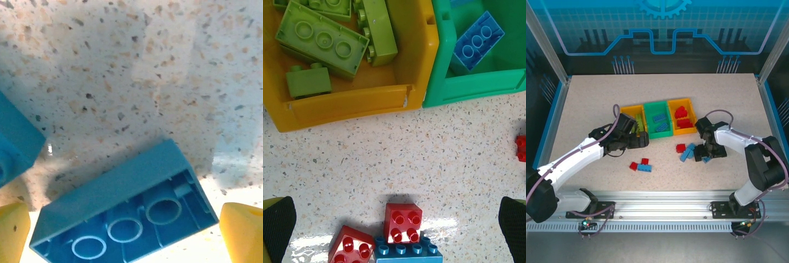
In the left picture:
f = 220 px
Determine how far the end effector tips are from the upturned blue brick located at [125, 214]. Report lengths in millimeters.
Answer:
about 12 mm
